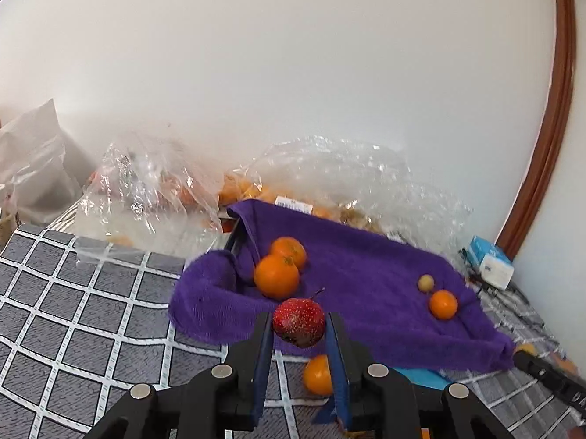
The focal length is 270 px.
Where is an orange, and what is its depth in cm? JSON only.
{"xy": [276, 278], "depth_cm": 24.0}
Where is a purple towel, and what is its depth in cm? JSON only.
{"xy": [369, 274], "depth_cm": 35.1}
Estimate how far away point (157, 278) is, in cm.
22.3
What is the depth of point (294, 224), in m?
0.369
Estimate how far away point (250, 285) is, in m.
0.250
